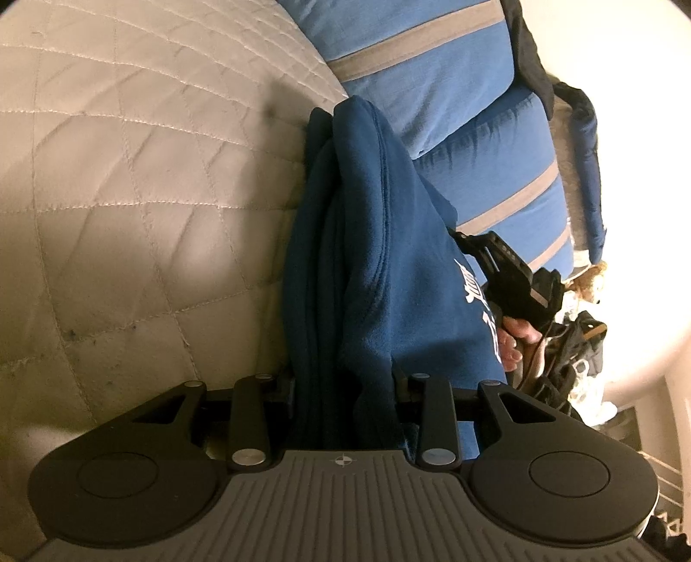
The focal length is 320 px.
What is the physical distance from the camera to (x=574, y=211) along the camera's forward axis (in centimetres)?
67.9

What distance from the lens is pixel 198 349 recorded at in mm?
105

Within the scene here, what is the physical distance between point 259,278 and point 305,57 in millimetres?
314

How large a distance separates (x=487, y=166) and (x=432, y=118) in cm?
14.4

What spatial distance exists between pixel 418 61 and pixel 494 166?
0.772 feet

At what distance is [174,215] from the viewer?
0.111 m

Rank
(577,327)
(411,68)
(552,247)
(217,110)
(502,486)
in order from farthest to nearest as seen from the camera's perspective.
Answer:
(577,327)
(552,247)
(411,68)
(217,110)
(502,486)

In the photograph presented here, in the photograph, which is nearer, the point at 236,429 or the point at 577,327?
the point at 236,429

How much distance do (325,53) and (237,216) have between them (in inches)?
13.40

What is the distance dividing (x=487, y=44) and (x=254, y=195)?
17.59 inches

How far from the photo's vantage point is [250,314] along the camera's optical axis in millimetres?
132

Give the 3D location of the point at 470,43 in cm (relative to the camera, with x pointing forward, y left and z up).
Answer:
(33.1, -18.4, 35.1)

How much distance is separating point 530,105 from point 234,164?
1.763ft

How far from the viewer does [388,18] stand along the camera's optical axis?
29.1 centimetres

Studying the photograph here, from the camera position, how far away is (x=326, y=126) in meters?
0.231

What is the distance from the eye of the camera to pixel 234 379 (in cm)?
11.4

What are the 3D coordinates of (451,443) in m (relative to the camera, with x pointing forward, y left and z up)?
(0.065, -0.025, -0.036)

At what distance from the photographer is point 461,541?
0.124 ft

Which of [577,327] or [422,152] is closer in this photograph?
[422,152]

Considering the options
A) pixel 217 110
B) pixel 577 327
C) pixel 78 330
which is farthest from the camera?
pixel 577 327

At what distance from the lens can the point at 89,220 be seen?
0.258ft

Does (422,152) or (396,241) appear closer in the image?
(396,241)

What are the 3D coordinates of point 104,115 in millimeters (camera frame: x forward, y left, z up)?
(86, 94, 68)
